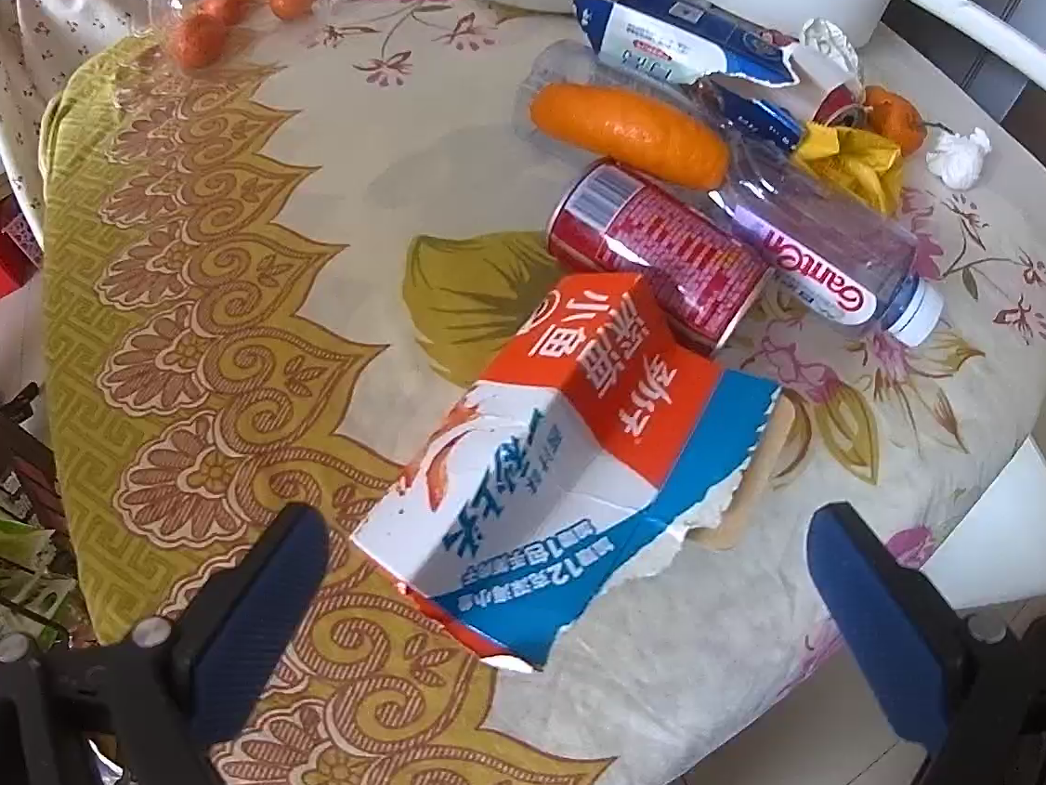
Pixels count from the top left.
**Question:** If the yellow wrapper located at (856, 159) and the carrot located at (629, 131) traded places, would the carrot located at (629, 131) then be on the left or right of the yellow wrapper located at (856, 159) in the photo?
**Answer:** Right

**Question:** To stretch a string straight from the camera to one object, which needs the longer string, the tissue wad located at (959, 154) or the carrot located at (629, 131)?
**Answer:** The tissue wad

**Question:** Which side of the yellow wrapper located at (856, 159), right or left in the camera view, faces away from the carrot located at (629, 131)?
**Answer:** Right

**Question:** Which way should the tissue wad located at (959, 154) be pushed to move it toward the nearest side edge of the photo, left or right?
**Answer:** Right

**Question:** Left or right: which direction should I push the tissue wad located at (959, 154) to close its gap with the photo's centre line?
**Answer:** Left

